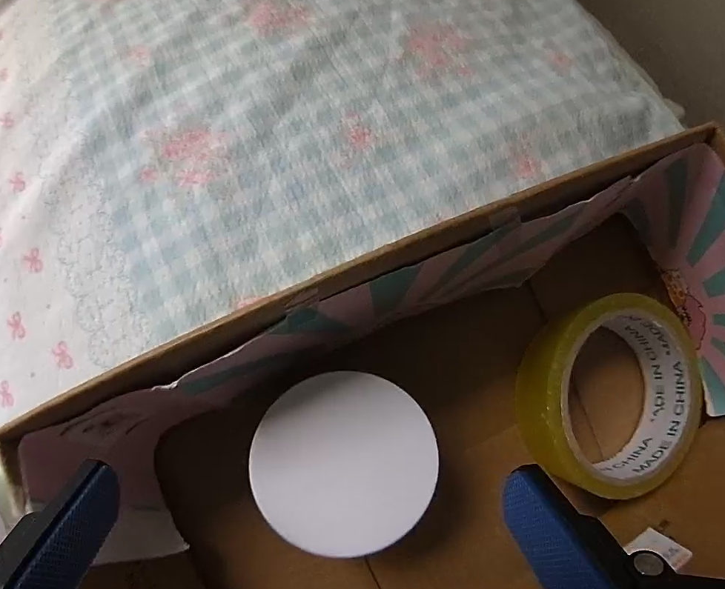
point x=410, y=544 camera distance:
20 cm
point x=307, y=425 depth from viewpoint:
15 cm
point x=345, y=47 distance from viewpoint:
26 cm
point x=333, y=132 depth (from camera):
24 cm
